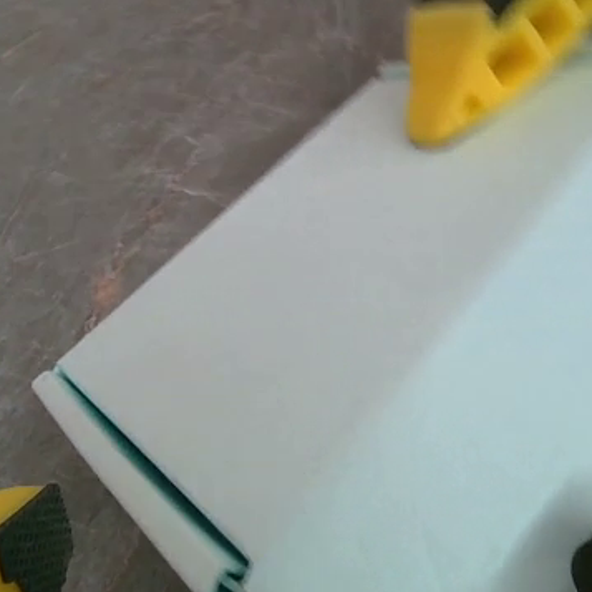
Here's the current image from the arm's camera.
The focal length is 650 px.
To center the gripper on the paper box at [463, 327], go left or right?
right
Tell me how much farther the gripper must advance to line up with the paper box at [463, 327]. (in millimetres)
36
